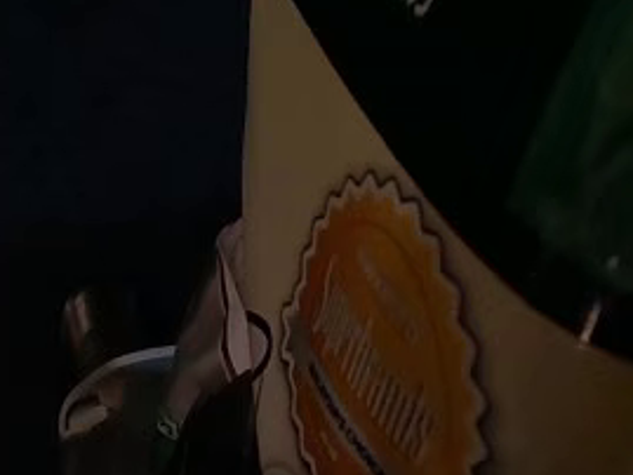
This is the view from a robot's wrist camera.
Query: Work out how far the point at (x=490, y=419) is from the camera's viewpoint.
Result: Roughly 6.4 cm.
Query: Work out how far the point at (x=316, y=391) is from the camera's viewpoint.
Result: Roughly 6.8 cm.
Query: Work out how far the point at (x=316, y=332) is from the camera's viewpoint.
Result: Roughly 6.6 cm.
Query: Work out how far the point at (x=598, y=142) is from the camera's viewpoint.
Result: Roughly 6.2 cm.
